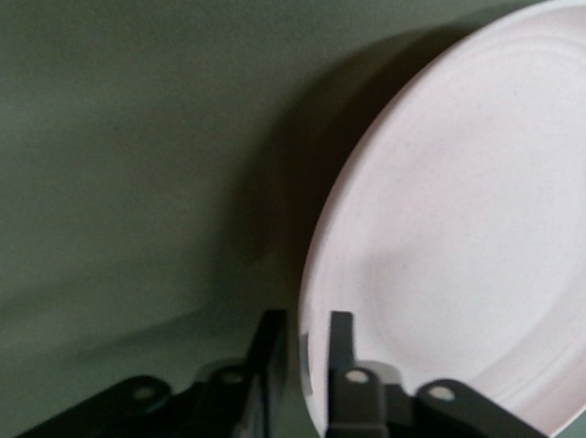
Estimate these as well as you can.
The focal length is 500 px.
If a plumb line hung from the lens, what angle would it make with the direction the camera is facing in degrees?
Approximately 31°.
